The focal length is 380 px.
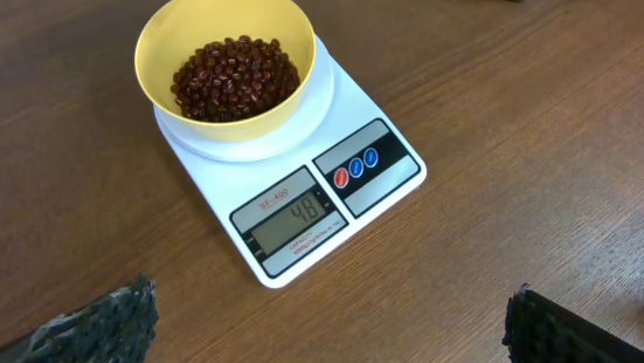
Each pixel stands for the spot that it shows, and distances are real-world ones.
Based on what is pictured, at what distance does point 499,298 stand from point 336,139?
170 millimetres

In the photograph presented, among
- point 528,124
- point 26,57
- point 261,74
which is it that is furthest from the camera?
point 26,57

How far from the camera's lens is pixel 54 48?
36.0 centimetres

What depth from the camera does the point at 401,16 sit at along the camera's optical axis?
381 mm

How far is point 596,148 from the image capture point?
0.325 meters

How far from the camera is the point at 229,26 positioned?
11.75 inches

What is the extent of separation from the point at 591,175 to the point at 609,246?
0.062 metres

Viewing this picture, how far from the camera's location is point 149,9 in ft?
1.249

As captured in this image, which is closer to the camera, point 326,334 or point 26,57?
point 326,334

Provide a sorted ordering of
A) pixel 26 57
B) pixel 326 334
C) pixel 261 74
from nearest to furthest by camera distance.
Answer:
pixel 326 334, pixel 261 74, pixel 26 57

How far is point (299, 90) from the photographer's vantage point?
0.241m

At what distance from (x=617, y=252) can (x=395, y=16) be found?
11.40 inches

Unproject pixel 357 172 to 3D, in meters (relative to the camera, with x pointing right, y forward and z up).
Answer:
(0.027, 0.292, 0.007)

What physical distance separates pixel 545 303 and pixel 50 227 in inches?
12.96

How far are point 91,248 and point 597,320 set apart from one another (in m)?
0.376

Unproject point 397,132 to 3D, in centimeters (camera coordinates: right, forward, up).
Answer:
(6.2, 30.4, 3.9)

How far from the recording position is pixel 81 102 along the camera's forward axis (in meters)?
0.337

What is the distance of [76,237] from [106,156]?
6.8 centimetres

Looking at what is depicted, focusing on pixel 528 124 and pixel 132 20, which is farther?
pixel 132 20

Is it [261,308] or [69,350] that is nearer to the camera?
[69,350]

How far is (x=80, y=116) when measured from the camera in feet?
1.085

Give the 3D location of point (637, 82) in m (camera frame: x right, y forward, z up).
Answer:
(0.310, 0.354, 0.097)

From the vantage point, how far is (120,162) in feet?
1.030
